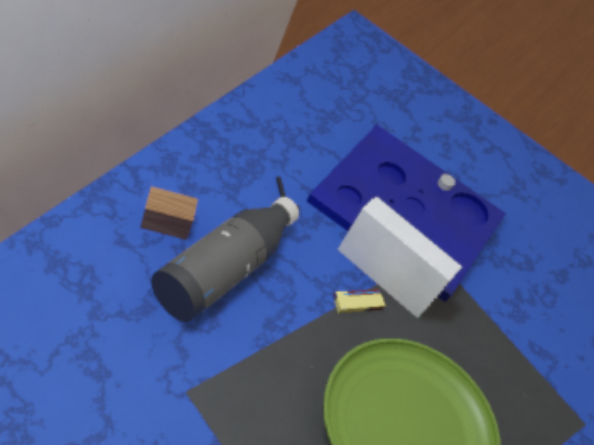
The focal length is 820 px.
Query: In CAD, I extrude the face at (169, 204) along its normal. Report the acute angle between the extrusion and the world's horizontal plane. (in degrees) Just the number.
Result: 89
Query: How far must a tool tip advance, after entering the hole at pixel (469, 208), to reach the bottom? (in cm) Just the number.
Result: 0.8
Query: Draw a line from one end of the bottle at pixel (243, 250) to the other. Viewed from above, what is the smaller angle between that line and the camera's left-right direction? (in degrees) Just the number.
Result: 50
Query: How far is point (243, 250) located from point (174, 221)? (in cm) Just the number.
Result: 8.5
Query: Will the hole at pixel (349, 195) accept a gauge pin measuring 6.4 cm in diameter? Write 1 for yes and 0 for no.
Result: 0
